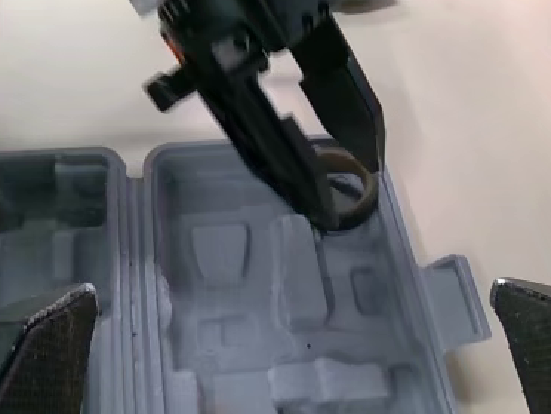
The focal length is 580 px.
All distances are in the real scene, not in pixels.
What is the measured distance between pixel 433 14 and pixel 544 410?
0.353 meters

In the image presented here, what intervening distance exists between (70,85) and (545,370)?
0.307 meters

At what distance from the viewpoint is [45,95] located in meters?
0.326

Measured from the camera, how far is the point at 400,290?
26.4 cm

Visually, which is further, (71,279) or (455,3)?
(455,3)

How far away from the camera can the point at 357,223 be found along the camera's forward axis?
28.5 cm

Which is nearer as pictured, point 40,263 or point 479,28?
point 40,263

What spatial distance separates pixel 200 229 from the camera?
0.913 feet

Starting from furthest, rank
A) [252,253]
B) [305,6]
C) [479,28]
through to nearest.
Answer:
[479,28], [252,253], [305,6]

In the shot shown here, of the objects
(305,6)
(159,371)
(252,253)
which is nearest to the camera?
(305,6)

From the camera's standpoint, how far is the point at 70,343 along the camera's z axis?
8.5 centimetres

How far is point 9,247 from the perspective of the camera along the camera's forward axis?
0.267 metres

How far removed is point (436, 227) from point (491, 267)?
0.033 meters

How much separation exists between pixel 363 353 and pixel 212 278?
7.6 centimetres

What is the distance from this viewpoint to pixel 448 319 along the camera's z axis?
0.820 feet

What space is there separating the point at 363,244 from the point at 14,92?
0.212 metres

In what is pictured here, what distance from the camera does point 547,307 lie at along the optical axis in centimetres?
8.5

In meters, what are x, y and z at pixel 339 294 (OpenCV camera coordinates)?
(0.029, 0.040, 0.266)

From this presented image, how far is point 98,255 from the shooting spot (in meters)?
0.263

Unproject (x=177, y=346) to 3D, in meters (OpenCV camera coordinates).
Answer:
(-0.043, 0.060, 0.243)

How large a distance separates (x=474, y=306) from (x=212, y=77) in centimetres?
14.5

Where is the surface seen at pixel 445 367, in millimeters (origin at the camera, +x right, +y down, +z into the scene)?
(71, 68, 242)
